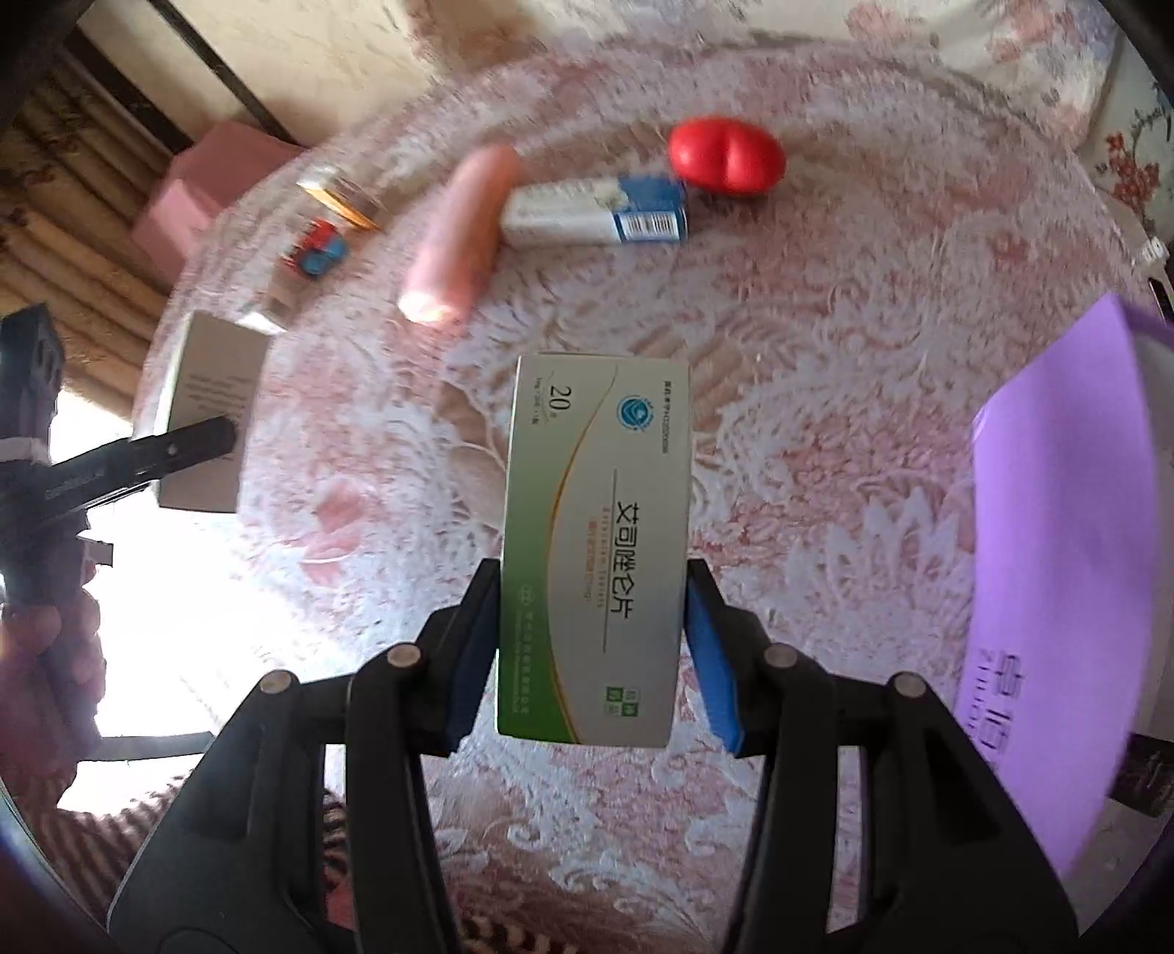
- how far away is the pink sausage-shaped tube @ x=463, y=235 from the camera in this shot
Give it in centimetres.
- About 25.8 centimetres.
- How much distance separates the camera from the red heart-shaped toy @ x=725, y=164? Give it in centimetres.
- Maybe 21.5 centimetres.
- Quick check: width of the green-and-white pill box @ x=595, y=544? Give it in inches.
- About 1.8 inches across.
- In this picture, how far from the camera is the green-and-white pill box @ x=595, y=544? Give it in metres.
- About 0.110 metres.
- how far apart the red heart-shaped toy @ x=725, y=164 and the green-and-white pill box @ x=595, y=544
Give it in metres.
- Looks like 0.231 metres.
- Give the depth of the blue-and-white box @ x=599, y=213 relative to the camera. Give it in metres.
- I'd say 0.242 metres.
